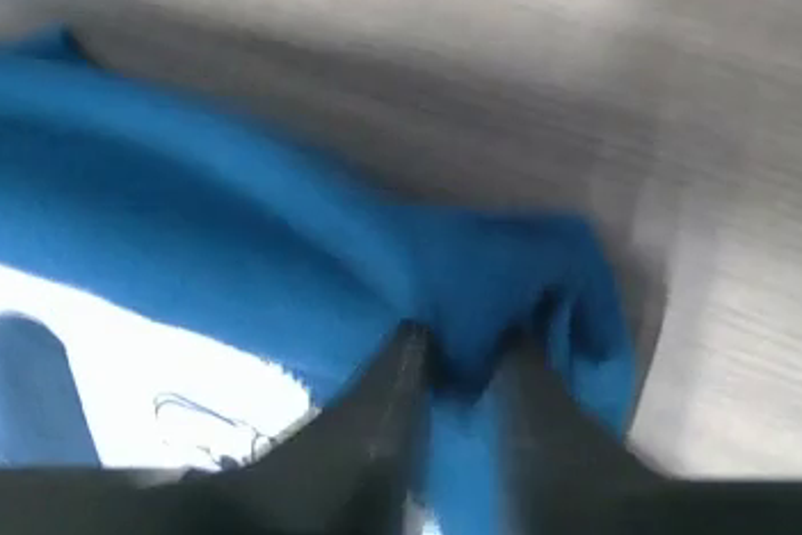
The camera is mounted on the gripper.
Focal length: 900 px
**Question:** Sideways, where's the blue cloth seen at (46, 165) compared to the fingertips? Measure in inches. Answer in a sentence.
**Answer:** Measured sideways from the fingers, the position of the blue cloth seen at (46, 165) is 3.4in left.

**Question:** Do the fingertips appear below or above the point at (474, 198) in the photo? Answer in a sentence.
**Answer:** The fingertips appear below the point at (474, 198) in the photo.

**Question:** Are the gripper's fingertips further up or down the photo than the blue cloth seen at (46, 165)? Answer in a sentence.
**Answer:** In the photo, the gripper's fingertips appear further down.

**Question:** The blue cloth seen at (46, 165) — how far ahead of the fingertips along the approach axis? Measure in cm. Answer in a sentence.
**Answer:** The along-axis distance from the fingertips to the blue cloth seen at (46, 165) works out to 4.5cm.

